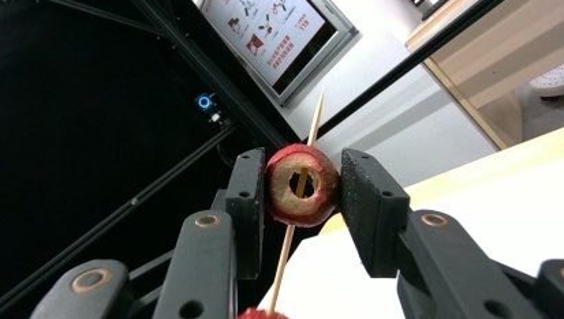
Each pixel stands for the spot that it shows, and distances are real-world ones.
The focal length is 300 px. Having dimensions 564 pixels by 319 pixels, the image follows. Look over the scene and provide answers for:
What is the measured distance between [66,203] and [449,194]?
127.8 centimetres

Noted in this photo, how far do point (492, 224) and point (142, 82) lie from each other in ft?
5.06

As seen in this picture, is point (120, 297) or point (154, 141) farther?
point (154, 141)

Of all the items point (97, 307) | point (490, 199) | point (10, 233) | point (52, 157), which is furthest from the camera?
point (52, 157)

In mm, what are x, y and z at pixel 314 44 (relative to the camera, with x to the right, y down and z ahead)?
(170, -601, 1543)

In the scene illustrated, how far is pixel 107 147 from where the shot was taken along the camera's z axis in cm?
126.3

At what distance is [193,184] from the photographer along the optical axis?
56.14 inches

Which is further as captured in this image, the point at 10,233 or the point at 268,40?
the point at 268,40

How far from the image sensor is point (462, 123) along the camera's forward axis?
1379 millimetres

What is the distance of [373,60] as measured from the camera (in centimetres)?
142.2

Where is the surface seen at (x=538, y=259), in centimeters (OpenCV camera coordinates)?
(19.5, 7.6, 22.6)

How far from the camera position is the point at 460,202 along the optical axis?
35.2 cm

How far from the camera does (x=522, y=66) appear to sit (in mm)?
1197

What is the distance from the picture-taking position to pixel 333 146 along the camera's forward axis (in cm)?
185.0

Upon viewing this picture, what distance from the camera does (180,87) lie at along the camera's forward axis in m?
1.57

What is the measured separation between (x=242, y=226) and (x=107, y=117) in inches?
57.54

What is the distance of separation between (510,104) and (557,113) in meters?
0.22

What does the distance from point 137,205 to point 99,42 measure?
815mm

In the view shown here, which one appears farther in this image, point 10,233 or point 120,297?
point 10,233

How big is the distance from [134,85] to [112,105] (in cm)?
16.0

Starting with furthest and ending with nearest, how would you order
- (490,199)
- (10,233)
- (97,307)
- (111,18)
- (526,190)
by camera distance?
1. (111,18)
2. (10,233)
3. (490,199)
4. (526,190)
5. (97,307)

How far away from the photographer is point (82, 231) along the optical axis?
1.11 metres

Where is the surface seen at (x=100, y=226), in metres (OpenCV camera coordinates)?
(-0.697, 0.260, 1.120)
